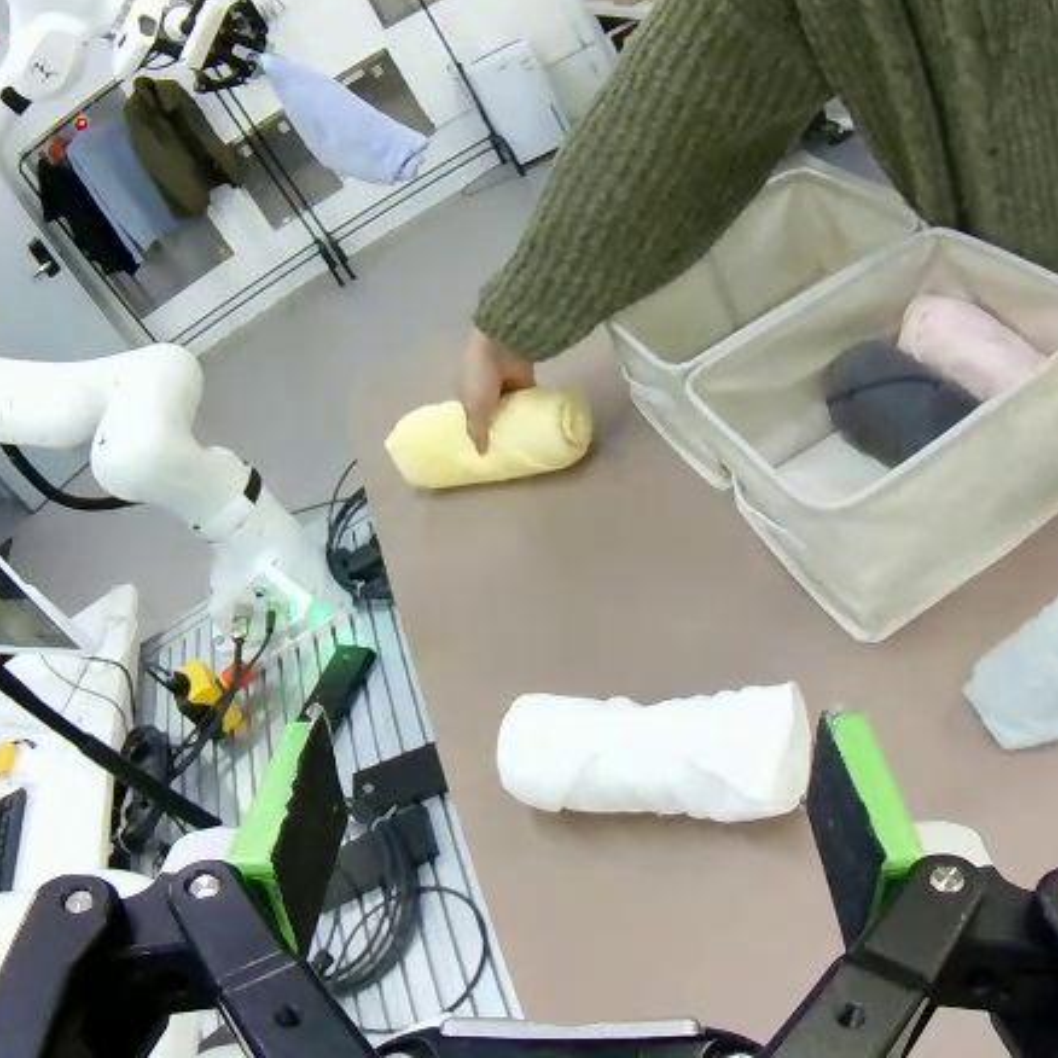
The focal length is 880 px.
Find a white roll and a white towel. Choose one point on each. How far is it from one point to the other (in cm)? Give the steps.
White roll: at (730, 754), depth ≈ 51.6 cm
White towel: at (358, 141), depth ≈ 95.0 cm
Difference across the image ≈ 67.0 cm
Depth difference = 95.0 - 51.6 = 43.4 cm
Distance = √(difference across the image² + depth difference²) = √(67.0² + 43.4²) = 79.8 cm
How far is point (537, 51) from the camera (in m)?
4.112
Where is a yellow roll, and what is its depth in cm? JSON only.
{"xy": [542, 431], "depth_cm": 86.4}
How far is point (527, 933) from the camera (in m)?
0.572
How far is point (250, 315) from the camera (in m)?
4.290
